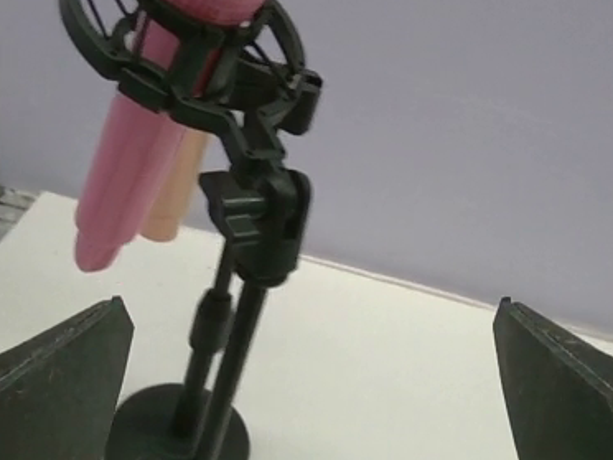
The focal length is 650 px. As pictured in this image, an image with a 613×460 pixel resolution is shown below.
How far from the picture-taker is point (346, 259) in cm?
78.6

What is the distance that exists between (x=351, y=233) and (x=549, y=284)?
10.33 inches

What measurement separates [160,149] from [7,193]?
21.27 inches

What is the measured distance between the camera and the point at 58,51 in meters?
0.67

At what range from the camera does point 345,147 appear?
27.93 inches

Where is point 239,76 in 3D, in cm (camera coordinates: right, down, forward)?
(-2.7, -6.4, 27.1)

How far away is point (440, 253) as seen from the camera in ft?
2.55

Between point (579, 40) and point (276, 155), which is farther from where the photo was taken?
point (579, 40)

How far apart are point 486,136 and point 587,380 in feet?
2.08

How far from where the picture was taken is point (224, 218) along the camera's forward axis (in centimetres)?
20.6

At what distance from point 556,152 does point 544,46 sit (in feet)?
0.40

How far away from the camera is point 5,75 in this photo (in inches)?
26.74

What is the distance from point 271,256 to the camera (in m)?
0.22

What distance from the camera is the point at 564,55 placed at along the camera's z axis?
0.65 metres

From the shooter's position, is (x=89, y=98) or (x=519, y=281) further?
(x=519, y=281)

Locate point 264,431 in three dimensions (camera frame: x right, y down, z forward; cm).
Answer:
(-3.4, 16.7, 53.4)

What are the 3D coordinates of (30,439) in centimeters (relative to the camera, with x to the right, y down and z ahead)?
(-4.4, 3.4, 10.5)

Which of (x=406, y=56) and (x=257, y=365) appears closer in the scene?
(x=257, y=365)

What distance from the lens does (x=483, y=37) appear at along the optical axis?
2.101 feet

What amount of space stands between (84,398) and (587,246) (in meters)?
0.75

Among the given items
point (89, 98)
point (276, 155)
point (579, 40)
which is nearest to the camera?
point (276, 155)

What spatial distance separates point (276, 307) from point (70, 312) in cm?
20.2

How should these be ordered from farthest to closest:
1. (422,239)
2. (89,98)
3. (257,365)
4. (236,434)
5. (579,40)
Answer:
(422,239) → (89,98) → (579,40) → (257,365) → (236,434)
